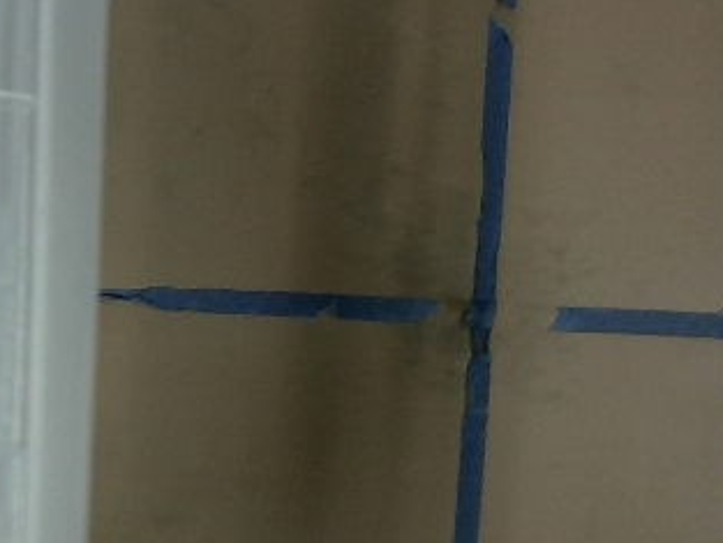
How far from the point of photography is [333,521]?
43.3 cm

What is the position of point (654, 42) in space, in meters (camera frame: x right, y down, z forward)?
(0.111, -0.087, 0.413)

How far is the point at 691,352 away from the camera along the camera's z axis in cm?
43.3

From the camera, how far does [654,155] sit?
420mm

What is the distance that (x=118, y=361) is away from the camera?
416 millimetres

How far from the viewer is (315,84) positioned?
1.329 feet

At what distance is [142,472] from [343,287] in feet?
0.358

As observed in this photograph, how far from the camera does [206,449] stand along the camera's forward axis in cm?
42.4

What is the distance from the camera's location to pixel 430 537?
437mm

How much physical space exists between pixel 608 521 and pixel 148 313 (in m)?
0.203

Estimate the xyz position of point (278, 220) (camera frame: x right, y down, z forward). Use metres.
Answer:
(-0.032, -0.020, 0.412)

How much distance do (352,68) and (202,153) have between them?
66 millimetres

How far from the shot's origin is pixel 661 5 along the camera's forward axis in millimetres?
410

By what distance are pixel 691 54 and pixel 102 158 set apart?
227mm

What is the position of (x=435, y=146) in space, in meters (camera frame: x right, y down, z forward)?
(0.028, -0.048, 0.412)

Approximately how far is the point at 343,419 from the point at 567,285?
10.3 centimetres

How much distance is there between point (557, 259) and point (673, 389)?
71mm

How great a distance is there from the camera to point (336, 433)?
427 millimetres
